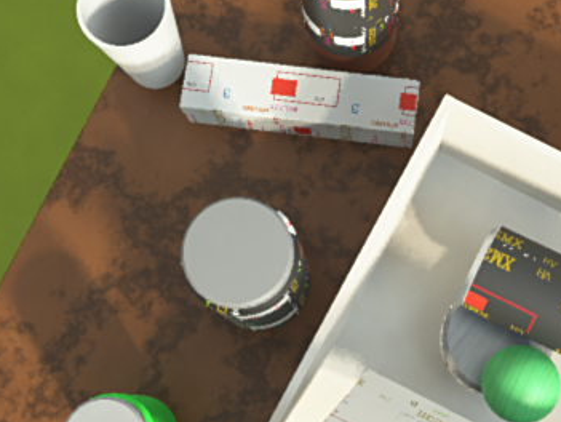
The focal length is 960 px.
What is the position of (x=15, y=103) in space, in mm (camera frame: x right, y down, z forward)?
(-402, -164, 1510)

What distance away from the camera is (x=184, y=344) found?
2.555 ft

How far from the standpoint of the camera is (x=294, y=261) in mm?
647

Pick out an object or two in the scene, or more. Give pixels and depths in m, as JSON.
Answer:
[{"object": "cup", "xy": [131, 18], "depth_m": 0.795}]

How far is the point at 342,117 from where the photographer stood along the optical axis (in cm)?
76.3

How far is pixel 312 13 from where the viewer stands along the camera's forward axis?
2.361 ft

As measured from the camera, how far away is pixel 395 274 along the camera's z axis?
77.2 centimetres

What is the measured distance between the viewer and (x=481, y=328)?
72.2 centimetres

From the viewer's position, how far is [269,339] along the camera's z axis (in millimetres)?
773

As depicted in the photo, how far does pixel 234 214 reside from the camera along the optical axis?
2.097 ft
